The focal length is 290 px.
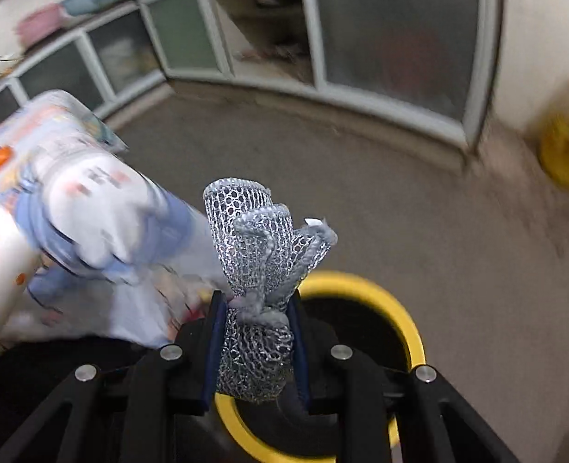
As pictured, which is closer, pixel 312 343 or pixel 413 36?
pixel 312 343

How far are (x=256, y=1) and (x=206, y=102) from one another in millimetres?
644

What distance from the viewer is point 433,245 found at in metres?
0.710

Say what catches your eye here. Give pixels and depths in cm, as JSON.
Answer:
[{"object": "grey floor", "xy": [419, 212], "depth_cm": 78.2}]

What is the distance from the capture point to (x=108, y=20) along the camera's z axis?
1.054 metres

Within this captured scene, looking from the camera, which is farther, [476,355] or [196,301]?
[476,355]

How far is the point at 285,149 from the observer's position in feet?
3.434

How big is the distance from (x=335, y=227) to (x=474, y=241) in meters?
0.425

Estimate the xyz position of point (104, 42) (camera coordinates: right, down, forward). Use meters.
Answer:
(-1.020, -1.109, 1.134)

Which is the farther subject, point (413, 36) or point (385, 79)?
point (385, 79)

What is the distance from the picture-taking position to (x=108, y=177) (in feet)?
0.809

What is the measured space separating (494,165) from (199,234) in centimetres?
109.3

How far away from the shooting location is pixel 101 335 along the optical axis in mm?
292

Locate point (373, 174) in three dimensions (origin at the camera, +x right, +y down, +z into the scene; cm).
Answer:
(29.9, -18.7, 90.1)

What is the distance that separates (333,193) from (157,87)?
1461 millimetres

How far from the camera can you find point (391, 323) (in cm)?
35.4

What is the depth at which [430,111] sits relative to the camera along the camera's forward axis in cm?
79.2

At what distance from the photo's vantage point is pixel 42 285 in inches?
8.47
